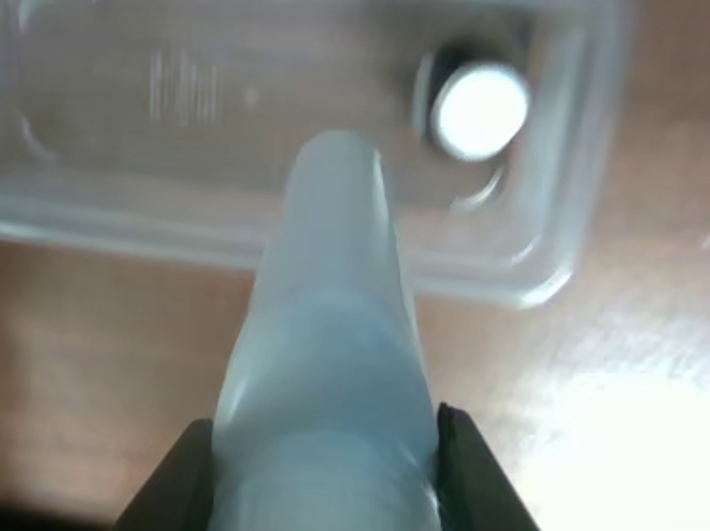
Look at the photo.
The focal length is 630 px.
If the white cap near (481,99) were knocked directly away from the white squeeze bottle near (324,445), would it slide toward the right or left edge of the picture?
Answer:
Right.
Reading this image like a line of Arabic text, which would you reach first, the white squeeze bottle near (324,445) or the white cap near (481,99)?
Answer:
The white cap.
